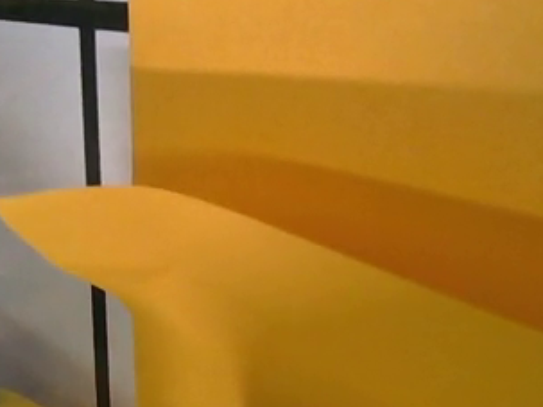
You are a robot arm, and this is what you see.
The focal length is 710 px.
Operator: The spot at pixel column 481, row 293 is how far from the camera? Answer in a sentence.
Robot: The range from the camera to the spot at pixel column 481, row 293 is 2.7 inches.
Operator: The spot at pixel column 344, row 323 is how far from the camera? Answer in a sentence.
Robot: The range from the camera to the spot at pixel column 344, row 323 is 3.1 inches.
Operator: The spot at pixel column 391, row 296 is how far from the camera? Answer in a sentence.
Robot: The range from the camera to the spot at pixel column 391, row 296 is 2.9 inches.
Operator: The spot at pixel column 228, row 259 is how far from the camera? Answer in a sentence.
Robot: The range from the camera to the spot at pixel column 228, row 259 is 3.4 inches.
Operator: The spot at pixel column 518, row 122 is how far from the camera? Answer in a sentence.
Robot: The range from the camera to the spot at pixel column 518, row 122 is 2.5 inches.
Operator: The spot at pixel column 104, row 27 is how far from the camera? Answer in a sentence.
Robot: The range from the camera to the spot at pixel column 104, row 27 is 3.9 inches.
